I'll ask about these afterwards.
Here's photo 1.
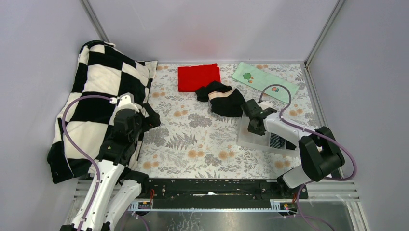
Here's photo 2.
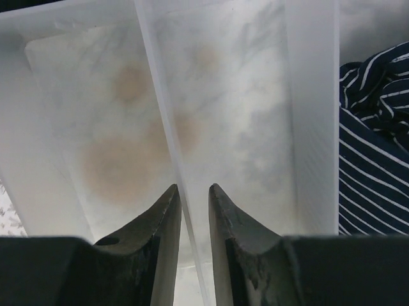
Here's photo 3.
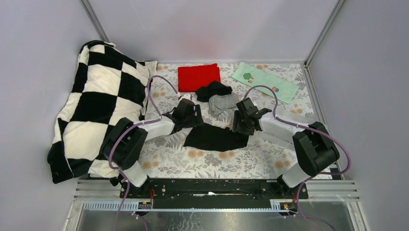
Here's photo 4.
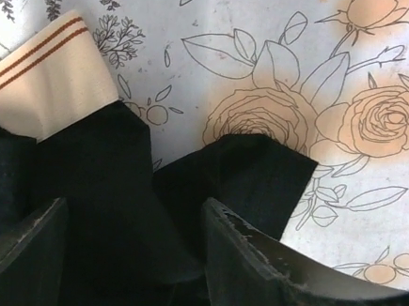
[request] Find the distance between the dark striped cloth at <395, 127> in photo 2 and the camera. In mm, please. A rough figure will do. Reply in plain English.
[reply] 166 millimetres, roughly.
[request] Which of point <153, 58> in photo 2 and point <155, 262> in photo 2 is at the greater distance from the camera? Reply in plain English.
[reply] Point <153, 58> in photo 2, by depth.
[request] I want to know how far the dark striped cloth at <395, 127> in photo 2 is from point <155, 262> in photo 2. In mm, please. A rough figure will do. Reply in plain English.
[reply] Around 166 millimetres, point to point.
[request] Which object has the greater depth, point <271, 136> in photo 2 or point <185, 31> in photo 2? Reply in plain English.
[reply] Point <271, 136> in photo 2.
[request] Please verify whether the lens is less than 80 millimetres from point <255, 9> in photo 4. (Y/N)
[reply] N
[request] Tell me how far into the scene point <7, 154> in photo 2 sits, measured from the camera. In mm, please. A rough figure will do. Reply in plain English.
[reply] Estimated at 147 millimetres.
